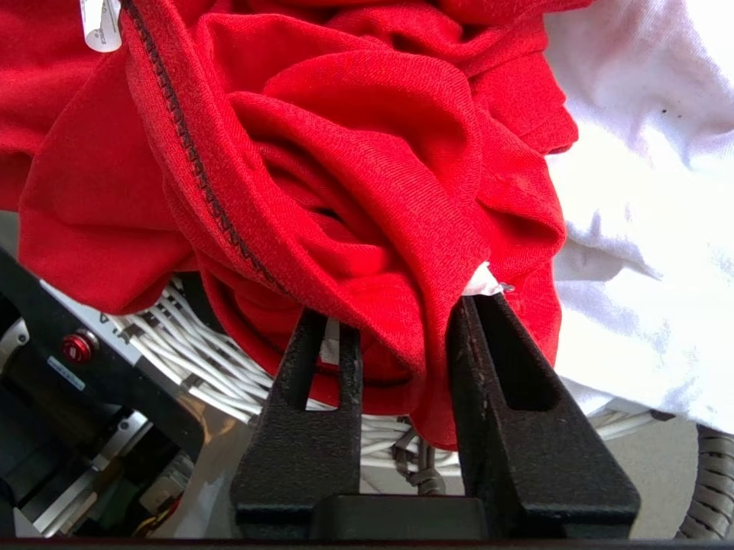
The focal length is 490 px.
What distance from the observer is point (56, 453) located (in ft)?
1.355

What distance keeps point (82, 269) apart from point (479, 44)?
0.631ft

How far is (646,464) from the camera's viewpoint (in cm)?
60.5

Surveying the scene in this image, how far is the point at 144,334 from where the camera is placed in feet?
0.914

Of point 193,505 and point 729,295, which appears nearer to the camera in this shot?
point 729,295

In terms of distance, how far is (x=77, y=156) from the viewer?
186 mm

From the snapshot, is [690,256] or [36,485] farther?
[36,485]

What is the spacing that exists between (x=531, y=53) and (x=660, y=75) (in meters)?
0.040

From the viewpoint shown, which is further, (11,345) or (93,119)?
(11,345)

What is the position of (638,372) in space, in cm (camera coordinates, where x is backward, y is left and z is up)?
(-17.7, -9.5, -3.4)

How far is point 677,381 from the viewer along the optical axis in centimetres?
17.2

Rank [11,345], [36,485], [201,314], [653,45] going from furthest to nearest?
[11,345] > [36,485] > [201,314] > [653,45]

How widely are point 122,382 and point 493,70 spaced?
411 millimetres

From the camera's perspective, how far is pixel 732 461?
6.77 inches

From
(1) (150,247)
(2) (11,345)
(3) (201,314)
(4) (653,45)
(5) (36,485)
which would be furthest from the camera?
(2) (11,345)

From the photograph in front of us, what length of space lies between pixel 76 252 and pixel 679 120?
0.242 m

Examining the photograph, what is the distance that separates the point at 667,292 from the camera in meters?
0.170

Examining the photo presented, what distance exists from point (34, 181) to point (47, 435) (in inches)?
12.34

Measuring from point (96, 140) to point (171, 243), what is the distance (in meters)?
0.049

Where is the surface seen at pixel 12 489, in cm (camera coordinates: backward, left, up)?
(-35.4, 25.5, -15.4)

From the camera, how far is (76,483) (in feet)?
1.311

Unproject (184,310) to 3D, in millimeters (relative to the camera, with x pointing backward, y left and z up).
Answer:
(-297, 109, -21)

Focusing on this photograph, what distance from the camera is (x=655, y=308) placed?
6.80 inches
